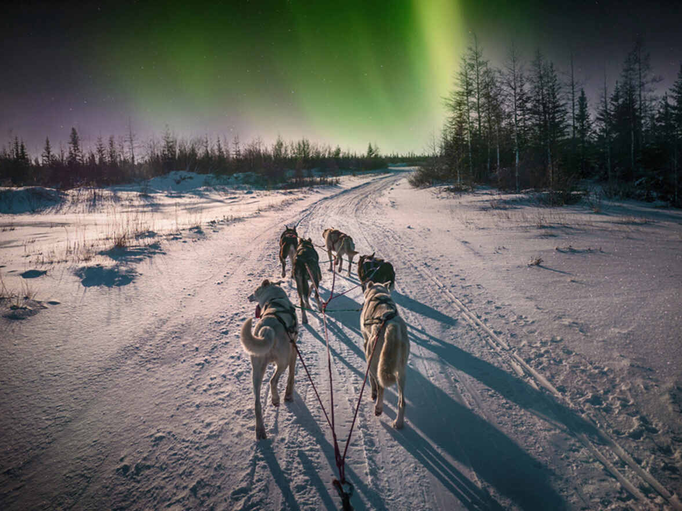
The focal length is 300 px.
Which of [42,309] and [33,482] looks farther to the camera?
[42,309]

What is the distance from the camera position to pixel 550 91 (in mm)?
27730

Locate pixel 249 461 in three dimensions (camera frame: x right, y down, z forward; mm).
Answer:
(-796, 1802, 2671)

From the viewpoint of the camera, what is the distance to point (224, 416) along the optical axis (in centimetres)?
317

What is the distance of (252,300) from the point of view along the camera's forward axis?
4.32 m

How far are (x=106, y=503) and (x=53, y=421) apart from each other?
1347 millimetres

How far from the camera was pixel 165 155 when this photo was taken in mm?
49763

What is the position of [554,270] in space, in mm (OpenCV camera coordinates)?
(5182, 370, 7009)

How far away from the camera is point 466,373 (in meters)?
3.72

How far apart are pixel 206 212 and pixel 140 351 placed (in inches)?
709

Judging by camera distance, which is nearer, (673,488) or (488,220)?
(673,488)

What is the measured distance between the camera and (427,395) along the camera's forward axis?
3.40m

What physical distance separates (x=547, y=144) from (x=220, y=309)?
3145 cm

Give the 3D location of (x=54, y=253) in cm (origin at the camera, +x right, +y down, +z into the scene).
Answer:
(-827, -6, 913)

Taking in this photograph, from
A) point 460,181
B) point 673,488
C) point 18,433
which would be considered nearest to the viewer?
point 673,488

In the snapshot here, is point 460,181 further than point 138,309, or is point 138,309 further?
point 460,181

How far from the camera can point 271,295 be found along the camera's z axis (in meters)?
4.20

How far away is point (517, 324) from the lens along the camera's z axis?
4776 mm

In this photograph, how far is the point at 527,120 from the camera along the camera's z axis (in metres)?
26.9

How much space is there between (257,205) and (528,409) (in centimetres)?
2263

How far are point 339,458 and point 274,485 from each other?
548mm

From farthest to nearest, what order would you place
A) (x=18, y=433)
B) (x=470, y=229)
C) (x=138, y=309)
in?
(x=470, y=229) → (x=138, y=309) → (x=18, y=433)

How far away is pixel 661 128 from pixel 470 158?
1675cm
